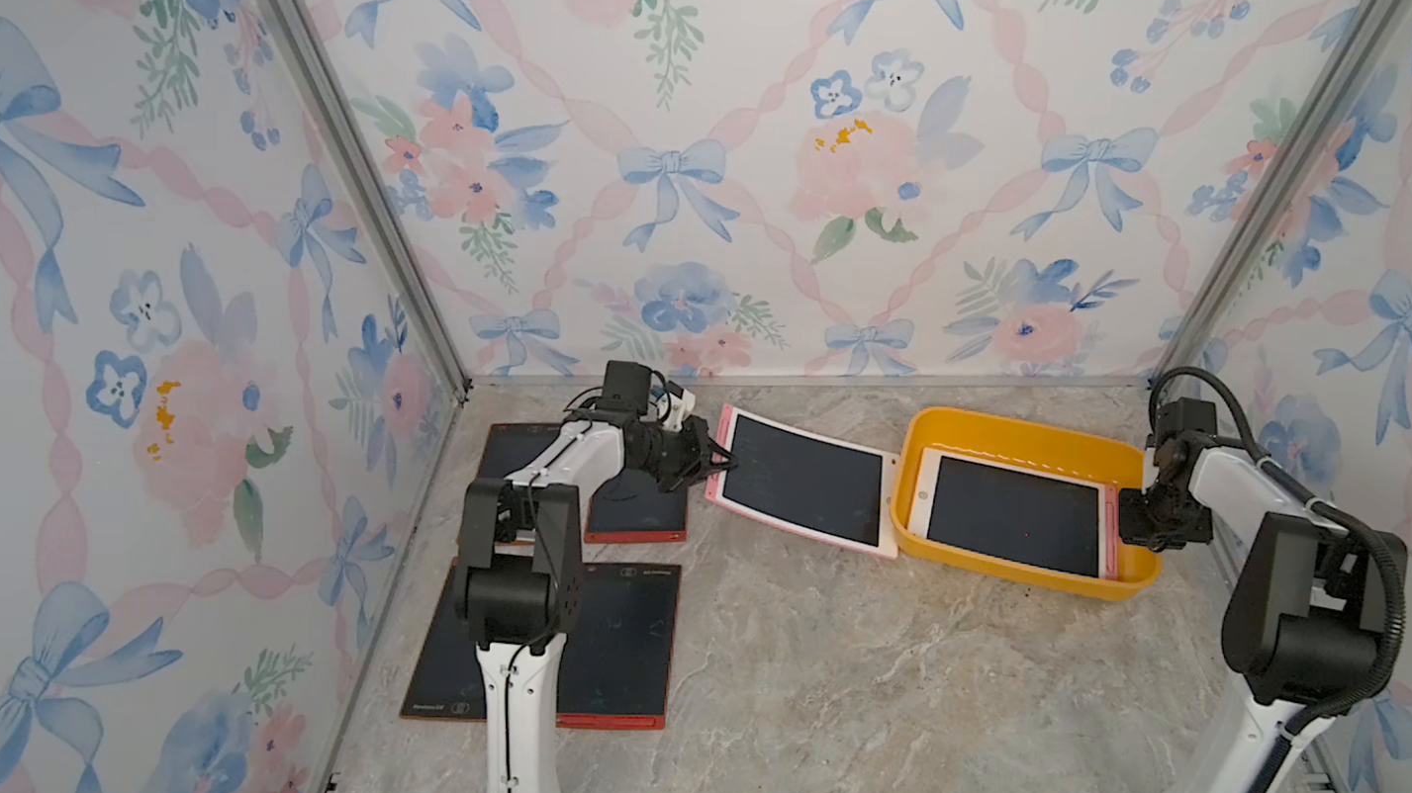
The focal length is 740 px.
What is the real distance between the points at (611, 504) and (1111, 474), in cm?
73.7
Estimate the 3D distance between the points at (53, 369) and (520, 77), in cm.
57.0
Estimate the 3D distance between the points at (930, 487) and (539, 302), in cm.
65.9
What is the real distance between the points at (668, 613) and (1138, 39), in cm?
89.5
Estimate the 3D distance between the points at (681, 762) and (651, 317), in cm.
66.7
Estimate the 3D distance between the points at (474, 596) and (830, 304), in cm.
73.6
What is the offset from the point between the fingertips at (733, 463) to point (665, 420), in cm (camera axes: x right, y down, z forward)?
-8.4, -5.5, -8.4
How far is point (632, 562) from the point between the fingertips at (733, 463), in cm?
19.4
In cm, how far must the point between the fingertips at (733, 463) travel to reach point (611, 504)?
19.5
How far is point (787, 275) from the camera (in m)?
1.111
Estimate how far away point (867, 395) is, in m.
1.214
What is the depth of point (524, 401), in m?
1.204
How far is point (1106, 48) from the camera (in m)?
0.870
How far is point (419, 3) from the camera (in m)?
0.819
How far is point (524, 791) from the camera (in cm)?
64.0
